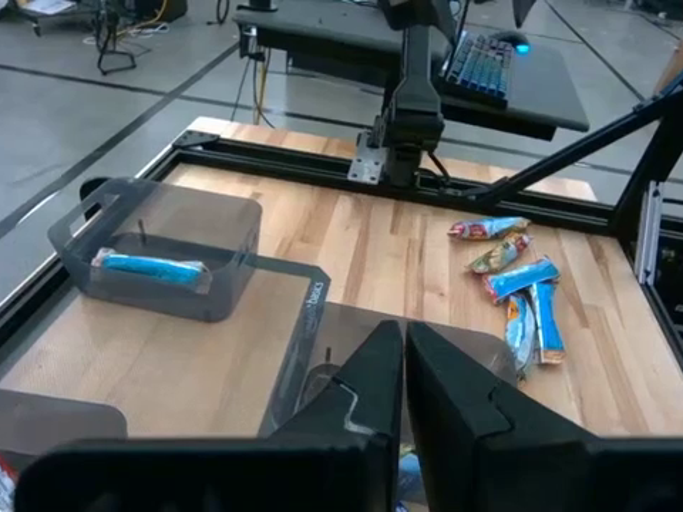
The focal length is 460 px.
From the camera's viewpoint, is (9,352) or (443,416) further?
(9,352)

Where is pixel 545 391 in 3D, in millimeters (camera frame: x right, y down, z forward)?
(216, 144, 474)

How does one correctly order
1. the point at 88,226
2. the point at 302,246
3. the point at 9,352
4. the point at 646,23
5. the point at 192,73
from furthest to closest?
the point at 646,23 → the point at 192,73 → the point at 302,246 → the point at 88,226 → the point at 9,352

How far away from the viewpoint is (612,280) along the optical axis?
62.8cm

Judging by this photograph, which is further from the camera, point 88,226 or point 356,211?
point 356,211

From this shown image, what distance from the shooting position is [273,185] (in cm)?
74.1

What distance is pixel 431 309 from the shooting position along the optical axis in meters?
0.556

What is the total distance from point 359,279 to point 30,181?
224.2cm

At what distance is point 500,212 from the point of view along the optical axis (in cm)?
72.5

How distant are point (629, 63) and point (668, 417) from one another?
4.975m

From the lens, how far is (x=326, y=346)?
471mm

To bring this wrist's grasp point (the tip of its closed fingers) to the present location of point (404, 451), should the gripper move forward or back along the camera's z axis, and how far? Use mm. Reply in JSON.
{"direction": "forward", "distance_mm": 278}

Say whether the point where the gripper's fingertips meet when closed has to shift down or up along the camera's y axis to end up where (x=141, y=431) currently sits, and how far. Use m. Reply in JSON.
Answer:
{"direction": "down", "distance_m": 0.134}

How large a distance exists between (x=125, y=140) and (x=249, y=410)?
255.4 centimetres

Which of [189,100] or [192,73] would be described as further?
[192,73]

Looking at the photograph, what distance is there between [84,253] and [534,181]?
609 mm

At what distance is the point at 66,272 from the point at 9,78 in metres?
3.315

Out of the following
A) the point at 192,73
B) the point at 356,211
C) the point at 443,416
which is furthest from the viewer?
the point at 192,73

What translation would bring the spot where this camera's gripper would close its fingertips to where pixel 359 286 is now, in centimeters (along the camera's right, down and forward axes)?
(0.8, 1.8, 46.8)

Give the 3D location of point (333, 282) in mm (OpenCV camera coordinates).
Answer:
(-9, 33, 578)

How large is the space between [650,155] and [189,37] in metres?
4.201

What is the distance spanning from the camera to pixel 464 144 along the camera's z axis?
2.749m

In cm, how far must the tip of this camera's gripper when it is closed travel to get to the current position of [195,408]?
37.3

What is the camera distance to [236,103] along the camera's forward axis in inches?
121.58

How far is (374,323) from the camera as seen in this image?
454 millimetres

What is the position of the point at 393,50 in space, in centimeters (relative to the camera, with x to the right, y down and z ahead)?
(10.6, -41.8, 93.5)

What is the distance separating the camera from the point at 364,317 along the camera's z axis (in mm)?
445
